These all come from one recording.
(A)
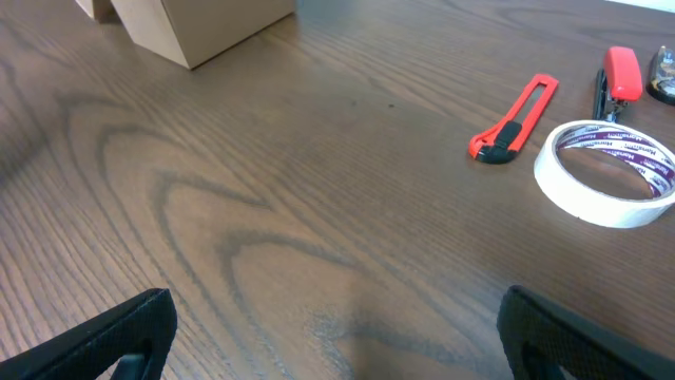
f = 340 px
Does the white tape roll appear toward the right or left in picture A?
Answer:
Right
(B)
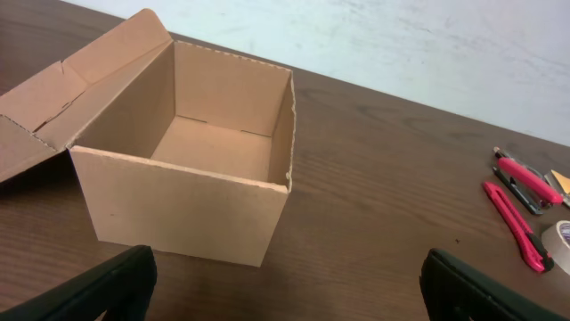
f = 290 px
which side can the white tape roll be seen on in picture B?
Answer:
Right
